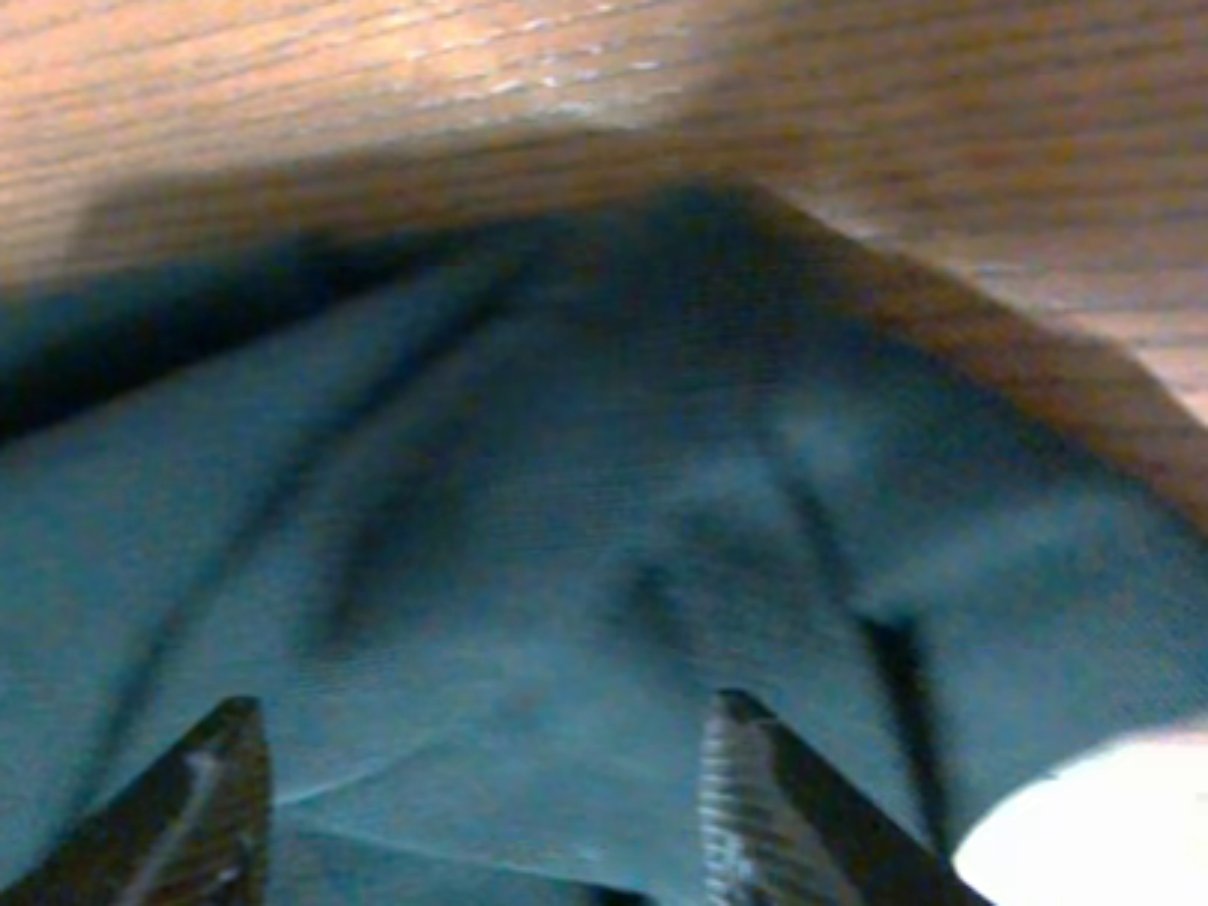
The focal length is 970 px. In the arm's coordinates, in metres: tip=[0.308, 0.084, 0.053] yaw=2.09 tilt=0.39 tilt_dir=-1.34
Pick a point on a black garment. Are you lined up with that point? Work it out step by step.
Black garment: pixel (485, 485)
Spot straight below the gripper: (603, 569)
Gap right in the image ≈ -0.018 m
Gap up in the image ≈ 0.009 m
Image right, in the arm's axes = (cos(yaw), sin(yaw)) = (cos(2.09), sin(2.09)) = (-0.496, 0.868)
Image up, in the arm's axes = (-sin(yaw), cos(yaw)) = (-0.868, -0.496)
Move = gap right × image right + gap up × image up = -0.018 × (-0.496, 0.868) + 0.009 × (-0.868, -0.496) = (0.001, -0.020) m
New position = tip + move = (0.308, 0.084) + (0.001, -0.020) = (0.309, 0.064) m
Length of the move = √(0.001² + (-0.020)²) = 0.02002 m
Lined up (within 0.02 m)? 0.02002 ≥ 0.02, so no
